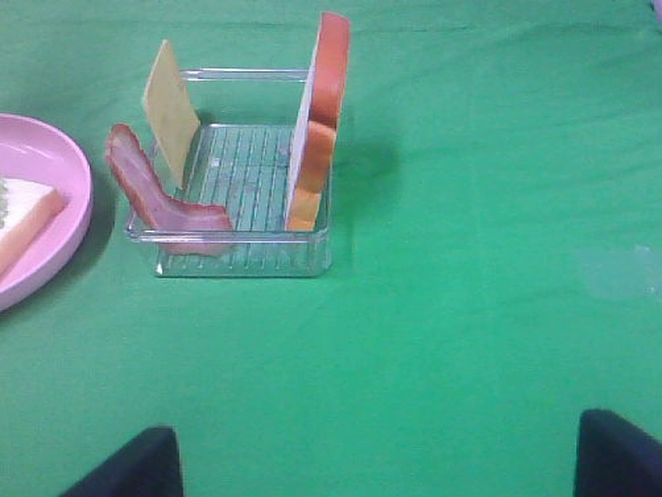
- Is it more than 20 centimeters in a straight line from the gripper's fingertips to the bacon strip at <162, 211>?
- yep
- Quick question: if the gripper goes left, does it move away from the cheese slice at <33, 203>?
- nope
